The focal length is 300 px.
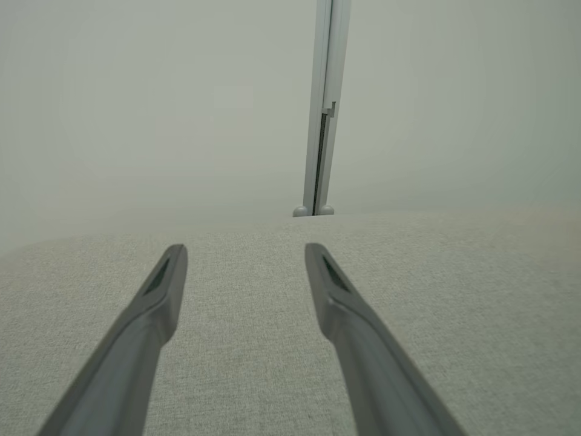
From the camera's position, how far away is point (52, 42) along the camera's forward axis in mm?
558

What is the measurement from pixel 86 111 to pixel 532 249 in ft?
2.810

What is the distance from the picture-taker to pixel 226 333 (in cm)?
24.8

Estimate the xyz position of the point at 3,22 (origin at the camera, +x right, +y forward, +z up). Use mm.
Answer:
(-581, 520, 404)

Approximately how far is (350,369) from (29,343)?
29.7cm

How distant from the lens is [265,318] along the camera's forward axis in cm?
26.6

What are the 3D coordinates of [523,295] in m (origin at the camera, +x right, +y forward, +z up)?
(0.236, 0.317, -0.079)

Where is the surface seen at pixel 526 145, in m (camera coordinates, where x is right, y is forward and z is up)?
(0.654, 0.885, 0.200)

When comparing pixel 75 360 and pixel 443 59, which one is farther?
pixel 443 59

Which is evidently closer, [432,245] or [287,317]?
[287,317]

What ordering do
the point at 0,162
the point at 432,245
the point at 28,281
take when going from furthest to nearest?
the point at 0,162, the point at 432,245, the point at 28,281

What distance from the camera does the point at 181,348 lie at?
230mm

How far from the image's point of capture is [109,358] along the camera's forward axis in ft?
0.188

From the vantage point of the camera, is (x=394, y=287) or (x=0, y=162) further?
(x=0, y=162)

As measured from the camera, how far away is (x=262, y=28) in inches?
25.20

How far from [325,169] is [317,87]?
0.204 m

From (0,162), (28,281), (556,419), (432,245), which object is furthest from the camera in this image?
(0,162)

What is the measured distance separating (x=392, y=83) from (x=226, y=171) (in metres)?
0.454

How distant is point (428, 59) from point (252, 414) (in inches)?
32.25

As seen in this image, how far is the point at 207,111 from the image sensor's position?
685mm

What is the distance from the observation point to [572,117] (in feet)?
2.865

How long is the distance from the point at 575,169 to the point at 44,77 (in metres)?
1.445

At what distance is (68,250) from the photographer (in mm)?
377
